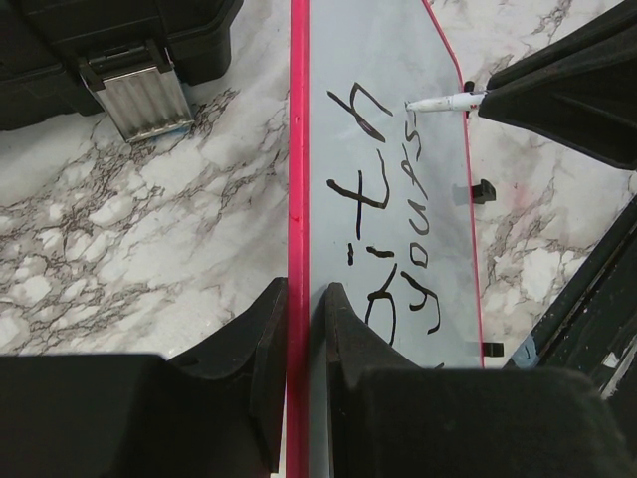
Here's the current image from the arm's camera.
* **the spot at pixel <100, 136> z-depth:** 35.8 centimeters
* **the spot at pixel <293, 93> observed depth:** 14.9 centimeters
* **camera-to-spot at pixel <25, 86> distance:** 26.1 centimeters
